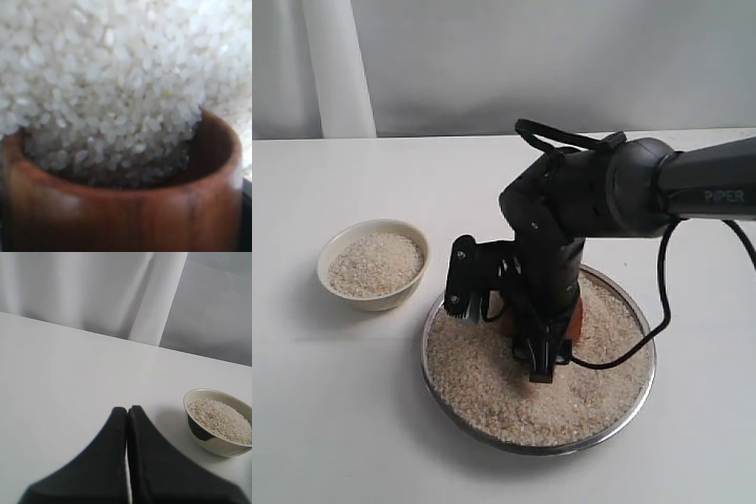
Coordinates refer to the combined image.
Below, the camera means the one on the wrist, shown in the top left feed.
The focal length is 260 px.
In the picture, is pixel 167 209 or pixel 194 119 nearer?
pixel 167 209

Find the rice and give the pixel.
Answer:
(104, 79)

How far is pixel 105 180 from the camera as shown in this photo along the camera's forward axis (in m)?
0.097

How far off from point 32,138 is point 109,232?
0.038 metres

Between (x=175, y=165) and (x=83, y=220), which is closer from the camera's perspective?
(x=83, y=220)

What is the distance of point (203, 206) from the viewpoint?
0.214 ft

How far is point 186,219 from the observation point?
2.50 inches

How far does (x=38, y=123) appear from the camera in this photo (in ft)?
0.259

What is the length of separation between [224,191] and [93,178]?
0.045 meters

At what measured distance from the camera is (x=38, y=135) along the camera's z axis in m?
0.081

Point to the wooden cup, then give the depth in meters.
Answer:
(119, 210), 0.059 meters

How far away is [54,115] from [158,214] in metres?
0.042

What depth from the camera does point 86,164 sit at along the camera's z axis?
0.091 m

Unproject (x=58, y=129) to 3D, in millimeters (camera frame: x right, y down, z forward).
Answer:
(-22, 1, 82)

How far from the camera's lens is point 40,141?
3.22 inches

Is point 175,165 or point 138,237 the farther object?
point 175,165

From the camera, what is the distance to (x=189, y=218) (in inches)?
2.52

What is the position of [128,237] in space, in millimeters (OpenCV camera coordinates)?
(1, 26, 61)

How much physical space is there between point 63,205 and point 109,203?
0.011 metres
